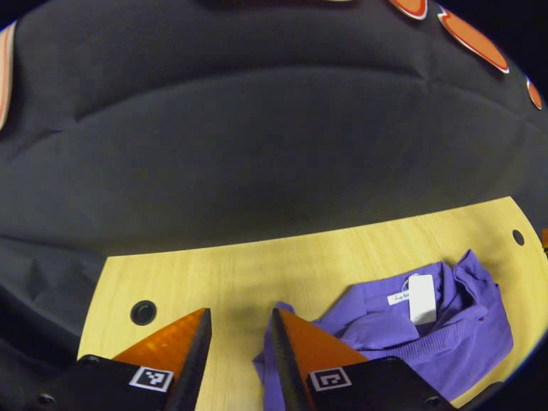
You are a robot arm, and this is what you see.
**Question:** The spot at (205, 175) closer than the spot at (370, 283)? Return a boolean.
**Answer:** True

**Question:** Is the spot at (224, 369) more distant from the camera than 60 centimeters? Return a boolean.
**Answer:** False

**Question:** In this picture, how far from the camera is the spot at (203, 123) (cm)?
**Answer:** ~18.2 centimeters.

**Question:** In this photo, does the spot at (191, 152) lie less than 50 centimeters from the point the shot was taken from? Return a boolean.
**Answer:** True

